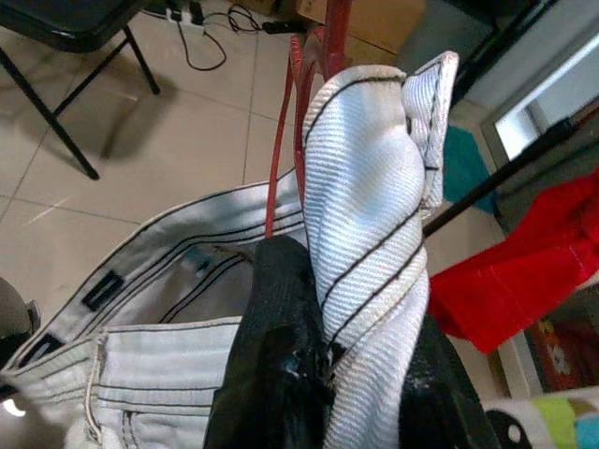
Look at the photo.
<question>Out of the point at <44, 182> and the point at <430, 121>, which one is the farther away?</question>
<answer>The point at <44, 182>.</answer>
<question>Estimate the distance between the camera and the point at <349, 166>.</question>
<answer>6.2 centimeters.</answer>
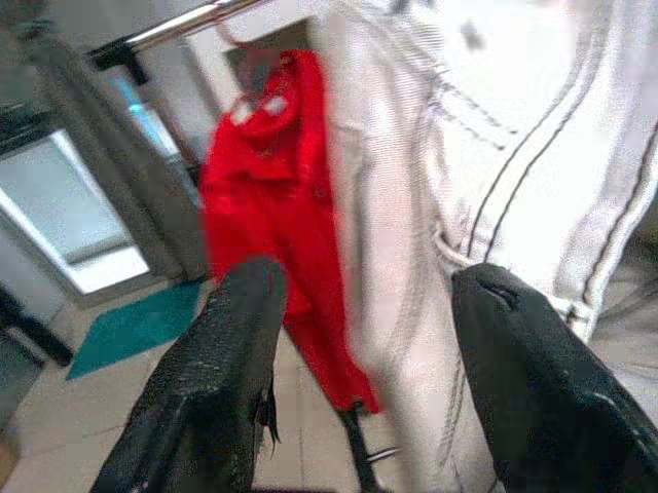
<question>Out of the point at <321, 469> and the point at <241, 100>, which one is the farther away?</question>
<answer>The point at <321, 469>.</answer>
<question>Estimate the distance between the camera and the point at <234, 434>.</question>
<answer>6.6 centimeters.</answer>
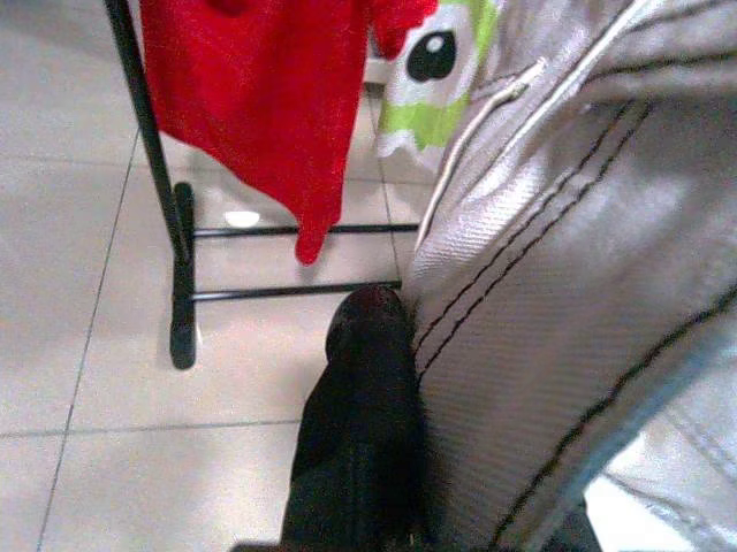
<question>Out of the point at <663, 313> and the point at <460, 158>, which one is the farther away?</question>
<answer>The point at <460, 158>.</answer>
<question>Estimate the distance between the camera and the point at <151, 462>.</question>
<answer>67.5 centimeters.</answer>
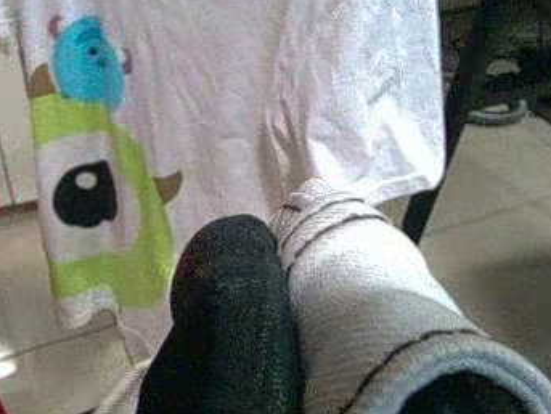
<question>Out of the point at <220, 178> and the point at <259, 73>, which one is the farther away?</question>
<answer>The point at <220, 178>.</answer>
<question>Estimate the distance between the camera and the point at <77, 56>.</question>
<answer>57.0 centimeters.</answer>
